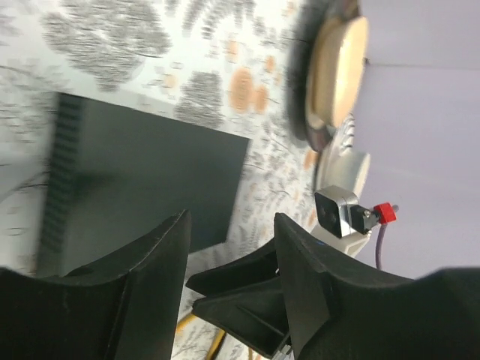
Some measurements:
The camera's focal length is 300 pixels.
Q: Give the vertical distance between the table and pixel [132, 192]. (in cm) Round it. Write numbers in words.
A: two centimetres
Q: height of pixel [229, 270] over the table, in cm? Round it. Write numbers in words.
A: three centimetres
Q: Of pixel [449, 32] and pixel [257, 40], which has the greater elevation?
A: pixel [449, 32]
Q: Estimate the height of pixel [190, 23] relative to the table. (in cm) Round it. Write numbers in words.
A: zero centimetres
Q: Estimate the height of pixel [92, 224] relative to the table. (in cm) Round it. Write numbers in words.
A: two centimetres
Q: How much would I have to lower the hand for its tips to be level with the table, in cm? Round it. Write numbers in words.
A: eight centimetres
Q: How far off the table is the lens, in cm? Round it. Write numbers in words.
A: fifteen centimetres
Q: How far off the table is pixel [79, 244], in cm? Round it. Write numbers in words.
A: two centimetres
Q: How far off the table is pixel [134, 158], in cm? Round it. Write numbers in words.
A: two centimetres
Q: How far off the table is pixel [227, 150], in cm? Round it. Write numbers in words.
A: two centimetres
